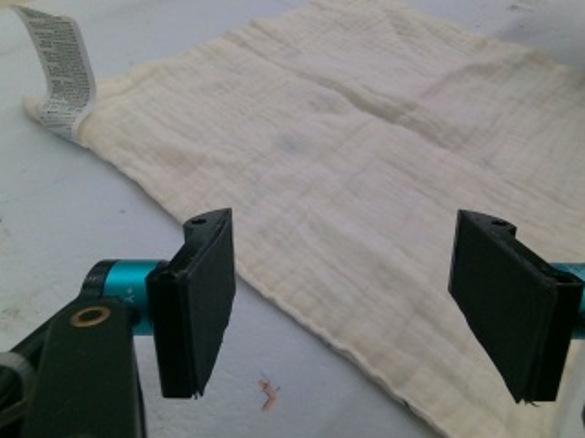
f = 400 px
From the camera's point of view, how much farther is point (185, 201) than point (227, 351)? Use a full sentence.
Answer: From the camera, point (185, 201) is more distant than point (227, 351) by 1.9 inches.
From the camera's viewpoint, is the cloth at (375, 172) closer in than point (509, 50)? Write 1 for yes and 0 for no.
Answer: 1
Tell me how far it is between the cloth at (375, 172) and point (300, 296). Use a full sentence.
Answer: In the real scene, the cloth at (375, 172) and point (300, 296) are separated by 3.5 inches, point to point.
What distance separates point (271, 320) from point (185, 201)? Use a full sentence.
Answer: As the crow flies, point (271, 320) to point (185, 201) is 3.1 inches.
I wonder if point (441, 55) is further away from the camera than point (216, 376). Write 1 for yes and 0 for no.
Answer: 1
How far does point (300, 296) lie from the point of view of this shot? Use a full sentence.
Answer: Point (300, 296) is at a depth of 6.8 inches.
please estimate depth for point (271, 320)
Use a full sentence.
Answer: The camera is separated from point (271, 320) by 6.5 inches.
